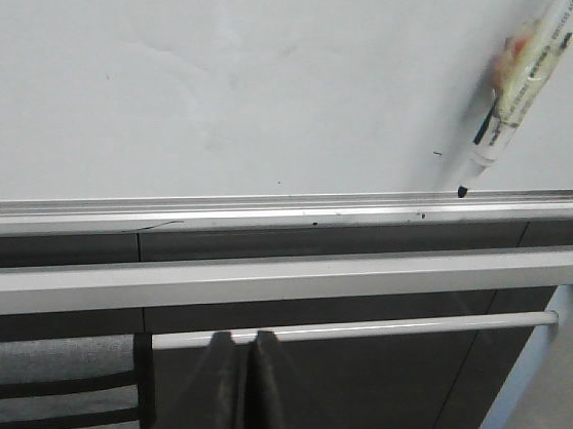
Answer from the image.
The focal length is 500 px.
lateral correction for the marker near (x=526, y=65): right
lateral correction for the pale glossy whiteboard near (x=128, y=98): left
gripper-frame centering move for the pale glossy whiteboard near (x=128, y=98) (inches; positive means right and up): [-2, 2]
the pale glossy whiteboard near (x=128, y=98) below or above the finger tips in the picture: above
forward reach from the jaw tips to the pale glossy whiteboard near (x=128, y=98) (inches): 6
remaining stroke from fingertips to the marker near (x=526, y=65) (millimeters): 139
